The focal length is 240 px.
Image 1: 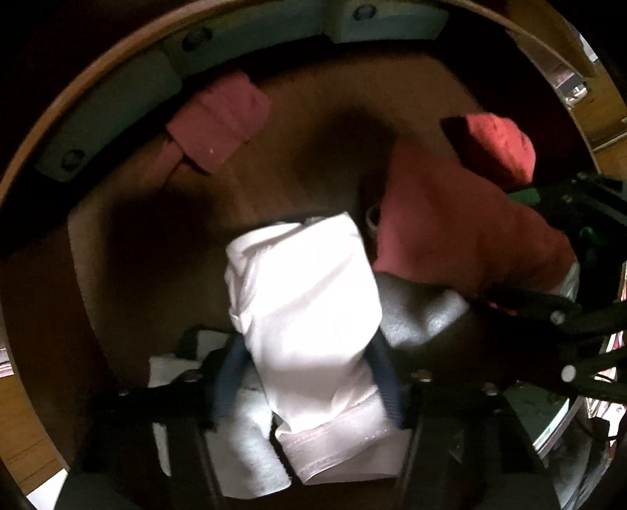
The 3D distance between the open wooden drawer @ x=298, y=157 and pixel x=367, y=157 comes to 0.041 m.
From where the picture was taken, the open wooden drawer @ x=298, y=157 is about 0.126 m away.
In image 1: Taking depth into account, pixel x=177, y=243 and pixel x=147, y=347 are 0.067 m apart.
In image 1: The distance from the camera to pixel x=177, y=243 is 0.121 m.
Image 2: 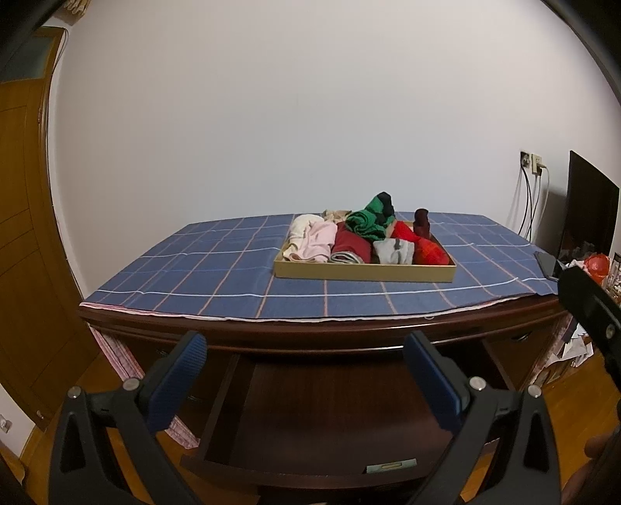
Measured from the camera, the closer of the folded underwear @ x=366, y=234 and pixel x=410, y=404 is pixel x=410, y=404.
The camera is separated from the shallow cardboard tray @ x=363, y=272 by 0.369 m.
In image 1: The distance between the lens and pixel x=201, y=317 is 0.121 m.
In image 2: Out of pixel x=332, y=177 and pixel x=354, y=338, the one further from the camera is pixel x=332, y=177.
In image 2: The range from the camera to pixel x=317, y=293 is 0.353 m.
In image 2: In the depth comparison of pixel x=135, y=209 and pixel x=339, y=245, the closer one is pixel x=339, y=245.
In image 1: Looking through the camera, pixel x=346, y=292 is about 0.099 m away.
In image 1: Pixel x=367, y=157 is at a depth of 0.129 m.
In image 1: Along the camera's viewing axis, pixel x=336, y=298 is 0.098 m out.
